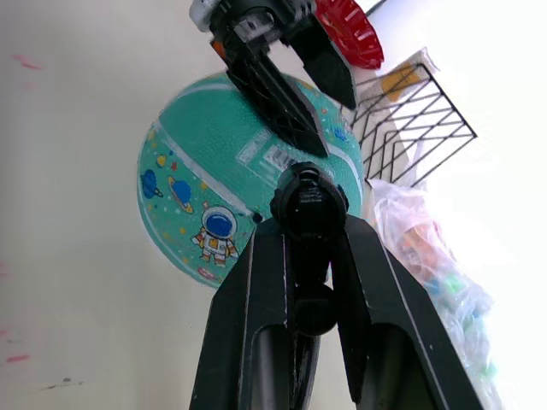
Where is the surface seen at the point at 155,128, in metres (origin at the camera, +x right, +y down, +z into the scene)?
(-0.073, -0.045, 0.203)

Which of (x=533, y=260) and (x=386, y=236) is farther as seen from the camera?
(x=533, y=260)

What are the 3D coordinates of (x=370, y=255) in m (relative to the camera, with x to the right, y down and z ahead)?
(0.021, 0.012, 0.073)

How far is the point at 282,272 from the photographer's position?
7.0 centimetres

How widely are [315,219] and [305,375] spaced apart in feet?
0.148

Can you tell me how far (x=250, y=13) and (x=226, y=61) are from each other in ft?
0.097

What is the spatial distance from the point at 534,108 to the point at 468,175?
166 millimetres

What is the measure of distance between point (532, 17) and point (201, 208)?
810 mm

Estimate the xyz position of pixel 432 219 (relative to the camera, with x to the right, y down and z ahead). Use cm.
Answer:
(28.2, 2.9, 60.0)

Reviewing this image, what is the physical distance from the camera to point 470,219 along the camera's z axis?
69.8 cm

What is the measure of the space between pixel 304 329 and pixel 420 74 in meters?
0.630

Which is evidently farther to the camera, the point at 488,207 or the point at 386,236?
the point at 488,207

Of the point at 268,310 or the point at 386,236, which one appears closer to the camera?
the point at 268,310

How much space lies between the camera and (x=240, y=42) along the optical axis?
173mm

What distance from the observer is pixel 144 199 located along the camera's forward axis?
0.670 ft

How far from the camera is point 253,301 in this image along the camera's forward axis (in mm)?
64

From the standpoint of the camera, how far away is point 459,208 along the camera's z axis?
0.716 meters

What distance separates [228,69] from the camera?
18.4 centimetres

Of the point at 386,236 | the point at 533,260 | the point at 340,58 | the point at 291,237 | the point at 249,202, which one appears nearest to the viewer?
the point at 291,237

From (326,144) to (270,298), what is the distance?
0.145m

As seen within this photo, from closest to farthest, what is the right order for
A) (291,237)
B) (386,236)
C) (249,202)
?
(291,237) → (249,202) → (386,236)

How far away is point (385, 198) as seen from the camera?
0.524 meters

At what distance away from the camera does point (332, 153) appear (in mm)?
203
